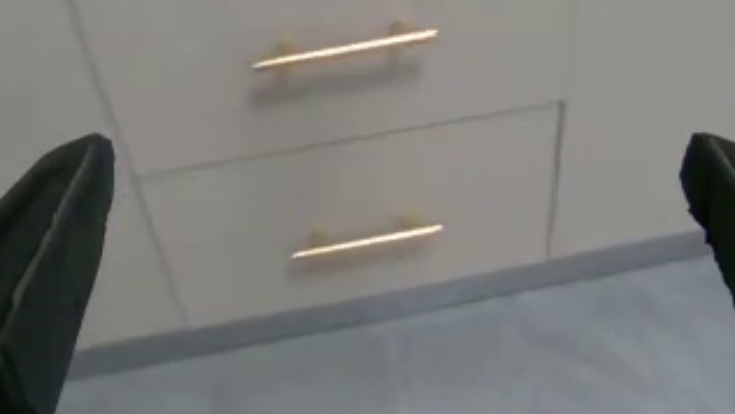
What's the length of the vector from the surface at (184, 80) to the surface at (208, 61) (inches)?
A straight line from the surface at (184, 80) to the surface at (208, 61) would be 1.0 in long.
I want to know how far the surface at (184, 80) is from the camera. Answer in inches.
In this image, the depth of the surface at (184, 80) is roughly 23.8 in.
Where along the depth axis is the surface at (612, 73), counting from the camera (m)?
The z-distance from the camera to the surface at (612, 73) is 0.685 m.
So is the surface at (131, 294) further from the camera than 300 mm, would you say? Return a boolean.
true
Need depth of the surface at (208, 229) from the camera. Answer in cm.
The depth of the surface at (208, 229) is 71.0 cm.
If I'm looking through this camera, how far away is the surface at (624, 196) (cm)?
Measured from the camera, the surface at (624, 196) is 79.4 cm away.
